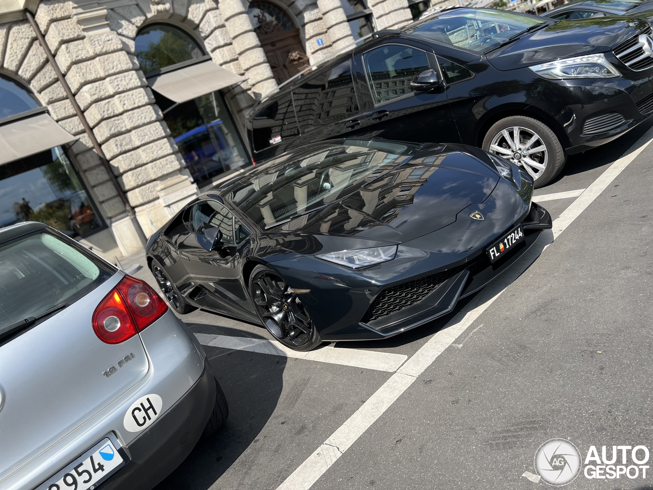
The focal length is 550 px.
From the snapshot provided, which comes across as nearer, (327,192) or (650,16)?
(327,192)

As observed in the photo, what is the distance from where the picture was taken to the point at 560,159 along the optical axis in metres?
5.12

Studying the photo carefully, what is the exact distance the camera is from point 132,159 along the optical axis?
475 inches

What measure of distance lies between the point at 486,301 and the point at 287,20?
14.6 meters

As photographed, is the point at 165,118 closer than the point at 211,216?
No

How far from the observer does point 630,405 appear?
7.54 feet

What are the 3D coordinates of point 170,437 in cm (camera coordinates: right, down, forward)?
(-73, 90, 258)

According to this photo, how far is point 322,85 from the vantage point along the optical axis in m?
6.75

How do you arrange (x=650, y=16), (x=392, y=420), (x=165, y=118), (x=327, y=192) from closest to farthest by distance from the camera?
(x=392, y=420) → (x=327, y=192) → (x=650, y=16) → (x=165, y=118)

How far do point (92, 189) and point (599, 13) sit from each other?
1054 centimetres

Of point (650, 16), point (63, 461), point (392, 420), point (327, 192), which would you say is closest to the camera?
point (63, 461)

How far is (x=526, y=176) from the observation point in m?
4.06

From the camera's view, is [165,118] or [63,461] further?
[165,118]

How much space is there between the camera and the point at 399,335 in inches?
144

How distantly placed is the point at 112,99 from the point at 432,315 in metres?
10.6

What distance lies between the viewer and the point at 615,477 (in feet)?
6.57

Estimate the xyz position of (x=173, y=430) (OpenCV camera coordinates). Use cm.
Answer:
(-72, 87, 260)

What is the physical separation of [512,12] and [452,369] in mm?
5157

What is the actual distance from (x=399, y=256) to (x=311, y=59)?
14.2 m

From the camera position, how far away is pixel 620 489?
1.96 meters

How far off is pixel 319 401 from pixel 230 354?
1385 mm

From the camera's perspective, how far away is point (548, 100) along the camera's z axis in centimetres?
495

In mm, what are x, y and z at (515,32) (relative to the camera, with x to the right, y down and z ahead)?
(1974, -2211, 5754)
